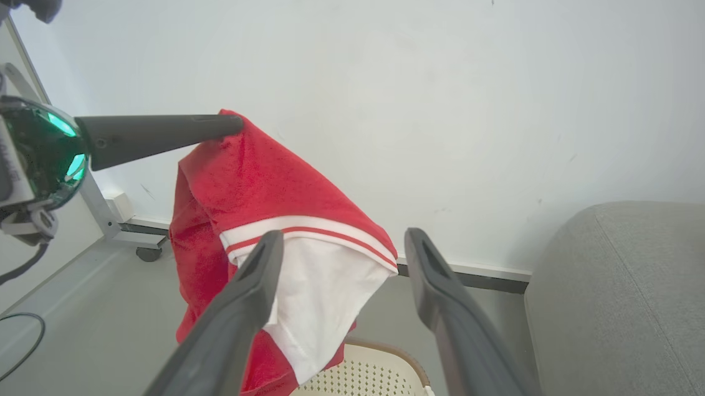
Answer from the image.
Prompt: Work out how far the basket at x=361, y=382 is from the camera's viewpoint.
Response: 20.2 in

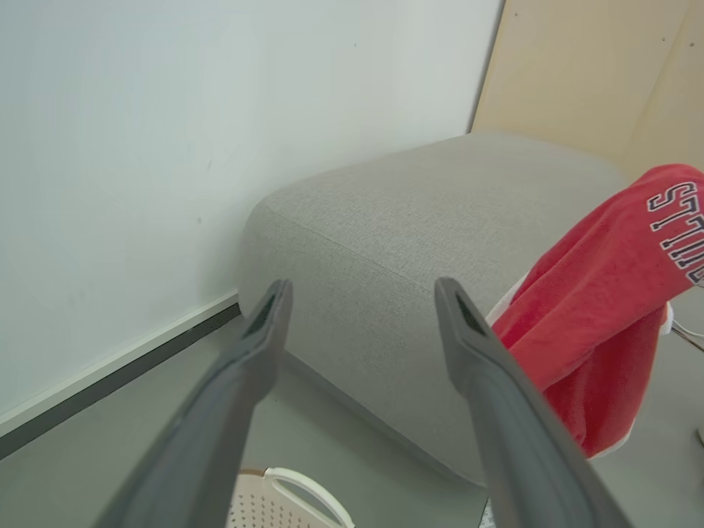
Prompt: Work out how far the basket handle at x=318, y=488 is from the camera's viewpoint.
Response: 15.4 in

